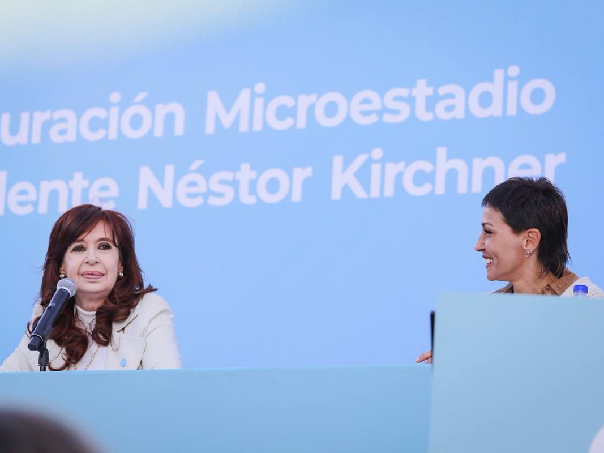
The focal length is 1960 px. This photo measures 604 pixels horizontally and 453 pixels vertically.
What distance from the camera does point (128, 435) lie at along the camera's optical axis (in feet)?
12.5

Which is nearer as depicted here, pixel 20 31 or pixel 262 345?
pixel 262 345

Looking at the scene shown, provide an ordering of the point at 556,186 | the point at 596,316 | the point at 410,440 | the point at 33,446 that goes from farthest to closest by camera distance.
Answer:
the point at 556,186, the point at 410,440, the point at 596,316, the point at 33,446

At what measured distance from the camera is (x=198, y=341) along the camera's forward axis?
7920 mm

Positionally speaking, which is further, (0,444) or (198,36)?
(198,36)

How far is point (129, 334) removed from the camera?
631 cm

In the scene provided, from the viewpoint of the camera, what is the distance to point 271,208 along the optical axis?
26.0 feet

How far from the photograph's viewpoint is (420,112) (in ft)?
24.7

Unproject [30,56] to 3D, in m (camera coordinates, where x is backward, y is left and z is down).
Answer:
(-9.09, 1.26, -0.79)

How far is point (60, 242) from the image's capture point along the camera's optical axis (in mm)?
6769

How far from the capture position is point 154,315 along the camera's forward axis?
640 cm

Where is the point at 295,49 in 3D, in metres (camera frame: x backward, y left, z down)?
(-8.08, 0.03, -0.73)

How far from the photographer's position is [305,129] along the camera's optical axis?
7.88 metres

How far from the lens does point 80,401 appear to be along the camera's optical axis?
3.86m

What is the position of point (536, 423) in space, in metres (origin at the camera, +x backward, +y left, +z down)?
(-2.85, -0.34, 0.29)

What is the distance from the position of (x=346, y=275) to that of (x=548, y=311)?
473cm

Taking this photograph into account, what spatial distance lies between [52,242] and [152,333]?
0.69m

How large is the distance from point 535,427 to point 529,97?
4447 millimetres

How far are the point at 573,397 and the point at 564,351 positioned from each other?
0.22ft

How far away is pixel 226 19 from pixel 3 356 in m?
1.72

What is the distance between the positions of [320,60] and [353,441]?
14.4 feet

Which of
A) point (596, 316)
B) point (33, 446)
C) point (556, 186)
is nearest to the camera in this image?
point (33, 446)
